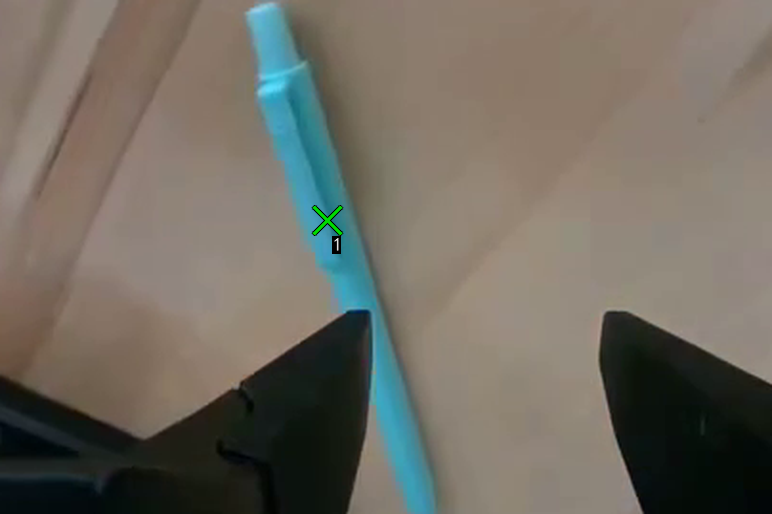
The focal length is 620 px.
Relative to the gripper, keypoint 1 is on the left.
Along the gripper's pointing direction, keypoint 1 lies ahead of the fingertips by 2.2 cm.
